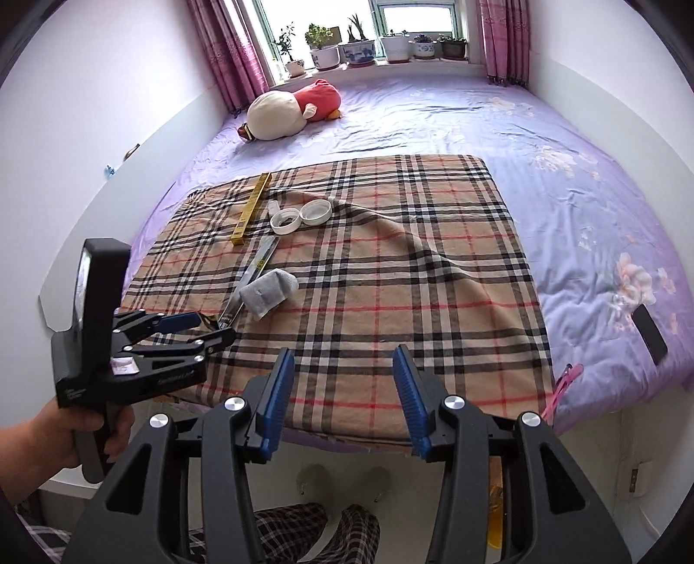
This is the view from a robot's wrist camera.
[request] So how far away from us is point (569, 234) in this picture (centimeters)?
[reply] About 52.6 centimeters.
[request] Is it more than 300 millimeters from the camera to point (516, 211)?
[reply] yep
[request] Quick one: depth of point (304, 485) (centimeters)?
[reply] It's 71.4 centimeters away.
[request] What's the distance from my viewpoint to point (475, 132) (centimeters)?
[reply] The depth is 89.2 centimeters.
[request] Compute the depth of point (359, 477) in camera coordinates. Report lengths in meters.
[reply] Around 0.721 meters.
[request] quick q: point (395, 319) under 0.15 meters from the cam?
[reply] nope
